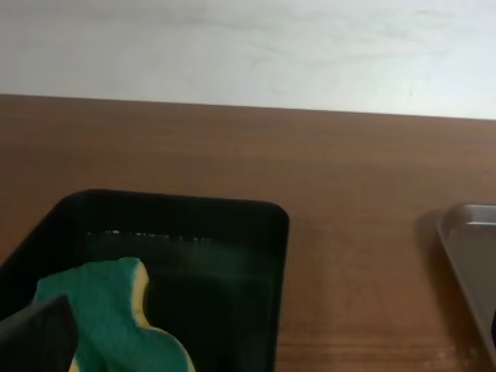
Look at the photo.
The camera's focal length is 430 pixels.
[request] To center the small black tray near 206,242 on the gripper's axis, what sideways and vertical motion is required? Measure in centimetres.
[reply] 7.0 cm left and 14.9 cm down.
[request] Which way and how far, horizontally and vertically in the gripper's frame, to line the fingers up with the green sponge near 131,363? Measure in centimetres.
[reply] 8.6 cm left and 12.9 cm down.
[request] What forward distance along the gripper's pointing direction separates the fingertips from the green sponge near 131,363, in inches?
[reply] 3.5 in.
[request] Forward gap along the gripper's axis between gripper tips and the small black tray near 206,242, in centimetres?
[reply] 22.7 cm.
